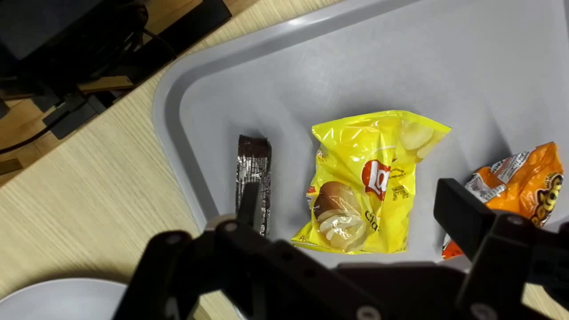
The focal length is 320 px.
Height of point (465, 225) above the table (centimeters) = 20
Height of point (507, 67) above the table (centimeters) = 0
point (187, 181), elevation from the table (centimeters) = 2
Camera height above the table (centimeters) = 31
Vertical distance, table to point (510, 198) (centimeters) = 6
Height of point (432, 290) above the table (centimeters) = 24
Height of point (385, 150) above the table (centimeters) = 7
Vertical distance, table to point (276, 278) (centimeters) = 24
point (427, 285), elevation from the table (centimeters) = 24
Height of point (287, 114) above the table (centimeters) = 0
